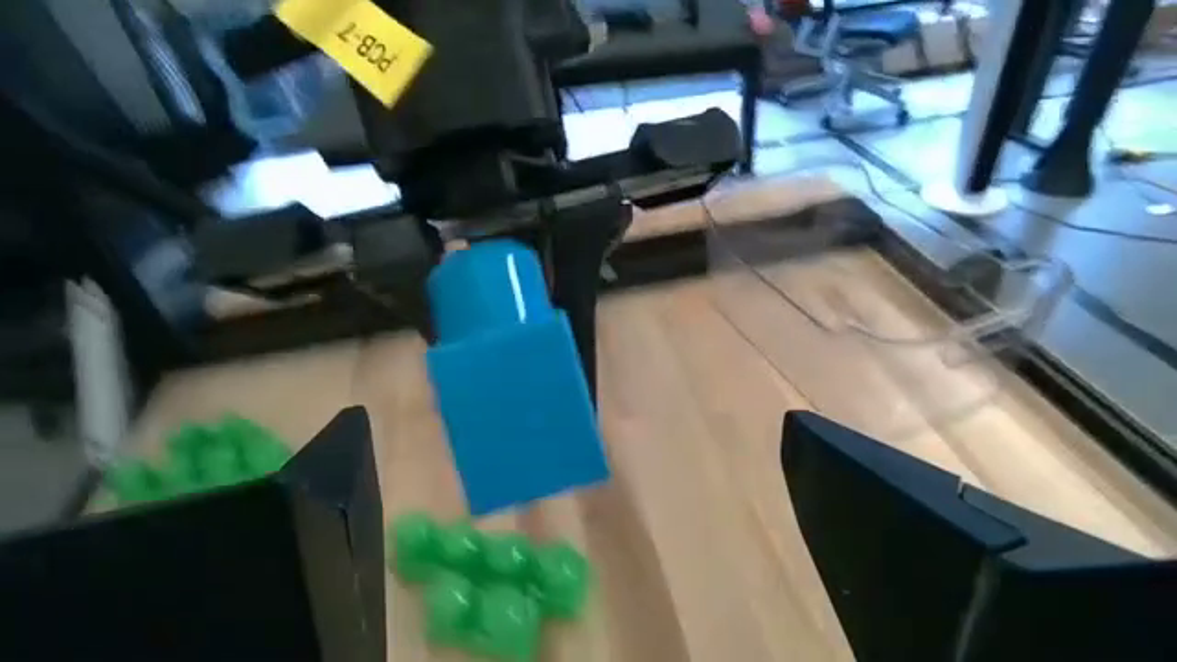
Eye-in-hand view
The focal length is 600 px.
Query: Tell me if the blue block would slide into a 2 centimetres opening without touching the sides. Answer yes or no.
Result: no
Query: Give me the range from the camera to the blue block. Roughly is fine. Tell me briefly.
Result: It's 13 centimetres away.
